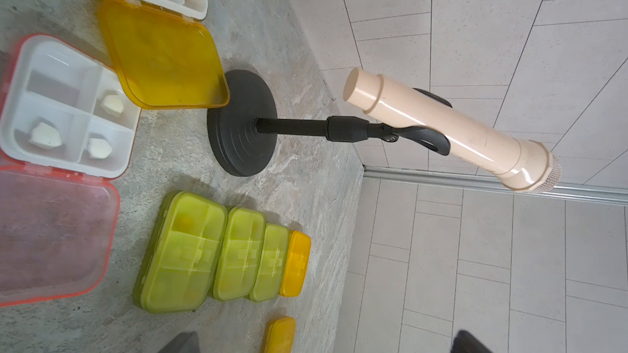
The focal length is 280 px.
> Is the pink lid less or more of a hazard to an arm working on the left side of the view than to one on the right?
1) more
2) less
1) more
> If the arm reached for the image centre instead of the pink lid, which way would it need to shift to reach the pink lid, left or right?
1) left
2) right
1) left
